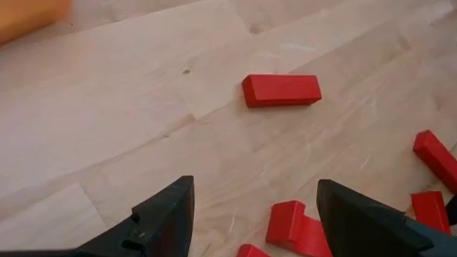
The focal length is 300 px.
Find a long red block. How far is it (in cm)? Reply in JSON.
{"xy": [430, 150], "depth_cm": 33.9}
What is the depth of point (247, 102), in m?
0.255
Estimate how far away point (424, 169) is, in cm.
34.8
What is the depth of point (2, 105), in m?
0.177
